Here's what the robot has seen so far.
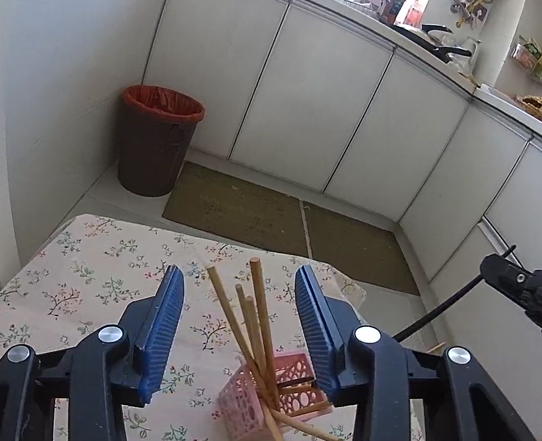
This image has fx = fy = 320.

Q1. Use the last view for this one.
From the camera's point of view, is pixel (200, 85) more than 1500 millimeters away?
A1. No

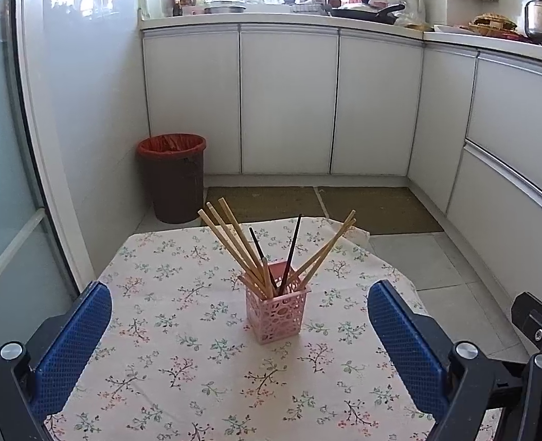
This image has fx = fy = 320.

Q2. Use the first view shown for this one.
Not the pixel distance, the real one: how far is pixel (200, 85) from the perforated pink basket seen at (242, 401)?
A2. 1013 millimeters

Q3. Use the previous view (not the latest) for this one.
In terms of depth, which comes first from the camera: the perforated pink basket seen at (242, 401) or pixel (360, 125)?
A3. The perforated pink basket seen at (242, 401)

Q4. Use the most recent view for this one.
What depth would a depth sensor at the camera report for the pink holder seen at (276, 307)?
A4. 428 millimeters

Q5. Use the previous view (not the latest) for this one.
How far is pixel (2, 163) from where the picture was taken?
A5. 255 millimeters

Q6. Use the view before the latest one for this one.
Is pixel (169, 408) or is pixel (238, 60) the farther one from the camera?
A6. Pixel (238, 60)

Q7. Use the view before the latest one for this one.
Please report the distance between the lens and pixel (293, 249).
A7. 1064 millimeters

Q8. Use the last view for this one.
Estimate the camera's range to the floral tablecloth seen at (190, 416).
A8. 348 millimeters

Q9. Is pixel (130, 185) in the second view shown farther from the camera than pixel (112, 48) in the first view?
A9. Yes

